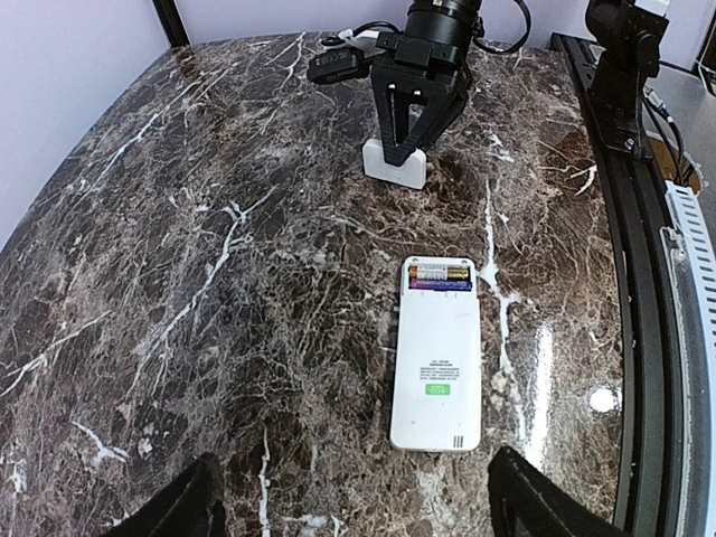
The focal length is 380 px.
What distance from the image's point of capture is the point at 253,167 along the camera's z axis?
373 millimetres

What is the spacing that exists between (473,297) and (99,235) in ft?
1.232

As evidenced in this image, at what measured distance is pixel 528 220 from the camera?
29.9 centimetres

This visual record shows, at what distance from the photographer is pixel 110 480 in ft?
0.728

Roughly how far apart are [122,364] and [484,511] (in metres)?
0.290

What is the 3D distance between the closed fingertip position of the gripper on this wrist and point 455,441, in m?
0.135

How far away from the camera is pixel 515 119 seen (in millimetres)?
372

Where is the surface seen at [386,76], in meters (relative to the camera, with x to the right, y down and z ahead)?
(0.029, -0.148, 0.268)

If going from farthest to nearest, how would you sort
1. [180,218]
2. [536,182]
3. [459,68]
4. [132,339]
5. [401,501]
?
[180,218] > [536,182] > [132,339] > [459,68] > [401,501]

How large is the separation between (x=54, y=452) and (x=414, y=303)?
32.4cm

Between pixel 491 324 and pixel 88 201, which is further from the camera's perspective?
pixel 88 201

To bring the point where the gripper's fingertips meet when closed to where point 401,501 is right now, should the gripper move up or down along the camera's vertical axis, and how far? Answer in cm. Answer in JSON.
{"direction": "down", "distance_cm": 8.7}

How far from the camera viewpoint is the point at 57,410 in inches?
10.02

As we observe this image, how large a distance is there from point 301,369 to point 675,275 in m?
0.320

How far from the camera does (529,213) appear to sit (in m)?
0.303

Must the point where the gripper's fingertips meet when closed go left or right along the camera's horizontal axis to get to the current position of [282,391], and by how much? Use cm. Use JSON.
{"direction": "left", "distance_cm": 4.8}

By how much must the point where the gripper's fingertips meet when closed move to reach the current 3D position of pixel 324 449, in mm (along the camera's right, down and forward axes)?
(-18, 60, 134)

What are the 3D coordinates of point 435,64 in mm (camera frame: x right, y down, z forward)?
(65, -153, 253)

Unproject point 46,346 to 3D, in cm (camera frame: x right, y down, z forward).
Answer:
(-29.6, 7.4, 29.0)

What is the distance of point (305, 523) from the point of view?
0.663 ft

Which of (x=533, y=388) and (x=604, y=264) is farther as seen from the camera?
(x=604, y=264)

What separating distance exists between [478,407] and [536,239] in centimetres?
15.2

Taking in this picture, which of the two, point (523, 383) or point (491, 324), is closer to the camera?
point (523, 383)

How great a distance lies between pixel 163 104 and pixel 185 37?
12.51 inches

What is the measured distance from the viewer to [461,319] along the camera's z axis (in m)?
0.245

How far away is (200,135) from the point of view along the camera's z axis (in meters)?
0.420

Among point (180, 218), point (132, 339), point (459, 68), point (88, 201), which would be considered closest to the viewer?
point (459, 68)
